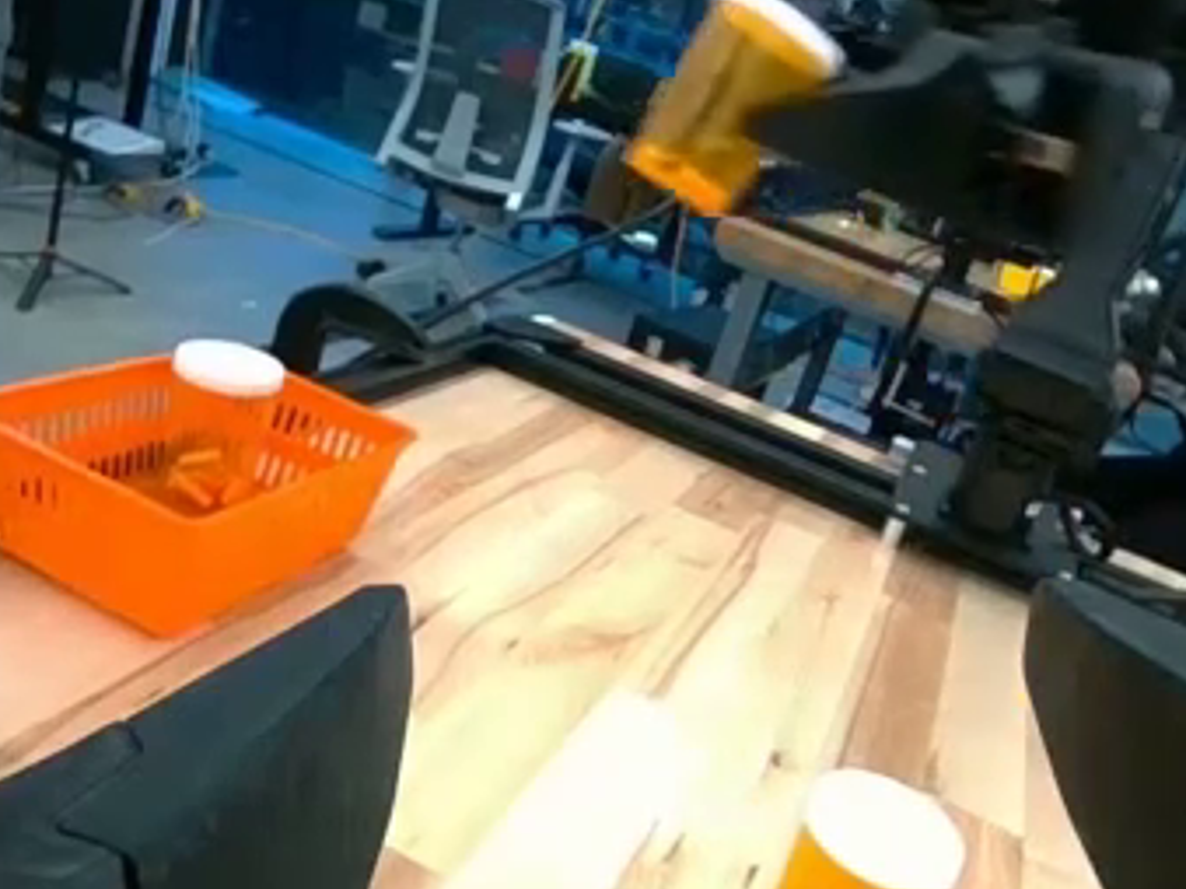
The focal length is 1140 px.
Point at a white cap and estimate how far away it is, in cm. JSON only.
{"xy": [225, 369], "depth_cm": 47.2}
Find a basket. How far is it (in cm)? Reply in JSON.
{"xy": [85, 502], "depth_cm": 38.0}
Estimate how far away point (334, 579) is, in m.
0.472
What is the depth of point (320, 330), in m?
0.718
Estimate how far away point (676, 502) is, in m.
0.690
